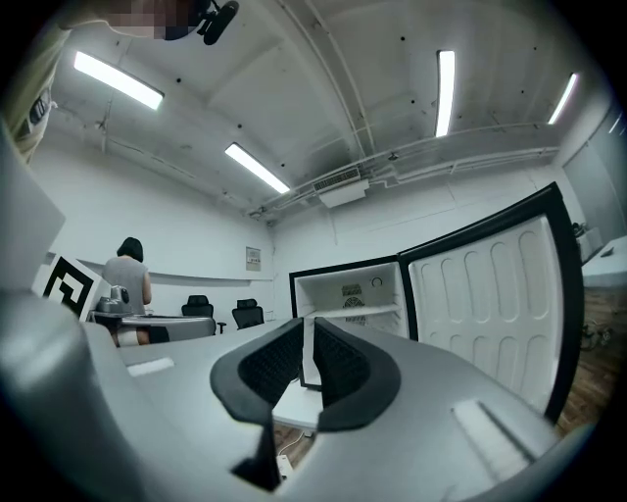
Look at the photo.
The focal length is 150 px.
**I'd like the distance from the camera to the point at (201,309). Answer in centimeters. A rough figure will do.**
197 centimeters

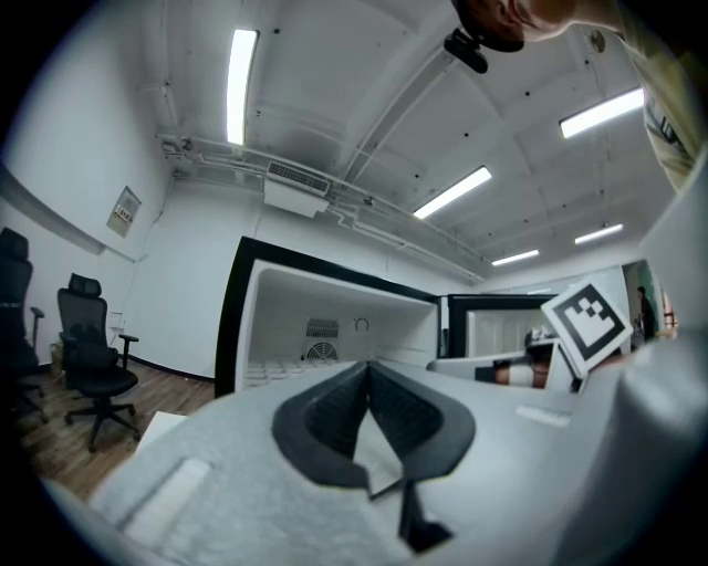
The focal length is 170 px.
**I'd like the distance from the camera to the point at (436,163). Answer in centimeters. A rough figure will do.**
214 centimeters

